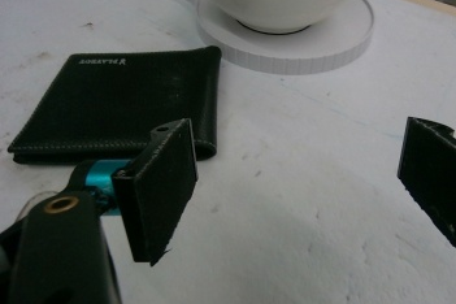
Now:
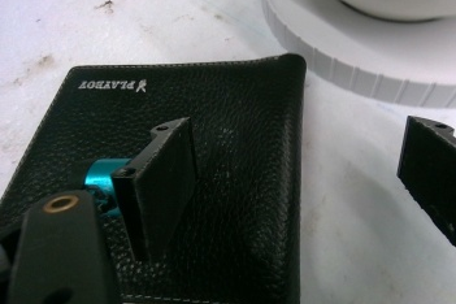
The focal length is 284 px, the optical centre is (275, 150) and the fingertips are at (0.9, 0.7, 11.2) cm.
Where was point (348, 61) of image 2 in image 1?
[244, 50]
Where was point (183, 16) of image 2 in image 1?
[145, 33]
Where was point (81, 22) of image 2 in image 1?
[69, 34]
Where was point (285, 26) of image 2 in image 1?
[209, 35]
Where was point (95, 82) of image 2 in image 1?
[90, 60]
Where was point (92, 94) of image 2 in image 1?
[89, 67]
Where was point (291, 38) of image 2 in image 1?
[213, 41]
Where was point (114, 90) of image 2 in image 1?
[104, 64]
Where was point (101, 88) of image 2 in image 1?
[95, 63]
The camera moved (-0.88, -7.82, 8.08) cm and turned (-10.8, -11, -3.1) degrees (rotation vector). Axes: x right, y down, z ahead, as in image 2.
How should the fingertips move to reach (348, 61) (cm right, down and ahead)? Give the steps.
Match in image 1: (244, 50)
Lens distortion: small
Without the rotation = (244, 50) rotated by (10.8, 11, 3.1) degrees = (306, -15)
Parallax in y = -15 − 61 = -76 px
Pixels from centre = -15 − 150 = -165 px
Depth = (focal length × move down − pixels from centre × move ahead) / parallax = (284 × (-7.82) − (-165) × 8.08) / (-76) = (-2220.88 − (-1333.2)) / (-76) = -887.68 / (-76) = 11.7 cm
Right of the camera = (x − centre x) × depth / focal length = (348 − 275) × 11.7 / 284 = 3.0 cm
Down from the camera = (y − centre y) × depth / focal length = (61 − 150) × 11.7 / 284 = -3.7 cm
From the fingertips = (right, down, depth) − fingertips = (3.0, -3.7, 11.7) − (0.9, 0.7, 11.2) = (2.1, -4.4, 0.5) cm
Would the fingertips close on that exact spot? no
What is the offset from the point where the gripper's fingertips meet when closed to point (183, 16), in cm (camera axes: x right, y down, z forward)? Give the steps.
Match in image 1: (145, 33)
Lens distortion: small
Without the rotation = (145, 33) rotated by (10.8, 11, 3.1) degrees = (205, -31)
Parallax in y = -31 − 16 = -47 px
Pixels from centre = -31 − 150 = -181 px
Depth = (focal length × move down − pixels from centre × move ahead) / parallax = (284 × (-7.82) − (-181) × 8.08) / (-47) = (-2220.88 − (-1462.48)) / (-47) = -758.4 / (-47) = 16.1 cm
Right of the camera = (x − centre x) × depth / focal length = (183 − 275) × 16.1 / 284 = -5.2 cm
Down from the camera = (y − centre y) × depth / focal length = (16 − 150) × 16.1 / 284 = -7.6 cm
From the fingertips = (right, down, depth) − fingertips = (-5.2, -7.6, 16.1) − (0.9, 0.7, 11.2) = (-6.1, -8.3, 4.9) cm
Would the fingertips close on that exact spot? no
